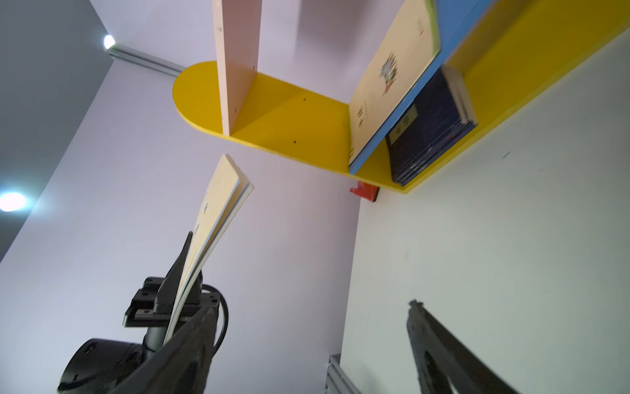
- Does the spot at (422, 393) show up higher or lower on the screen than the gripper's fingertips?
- In the picture, the spot at (422, 393) appears lower than the gripper's fingertips.
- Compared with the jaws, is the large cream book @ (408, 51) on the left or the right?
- That's right.
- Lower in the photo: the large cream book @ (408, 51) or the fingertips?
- In the photo, the fingertips appear lower than the large cream book @ (408, 51).
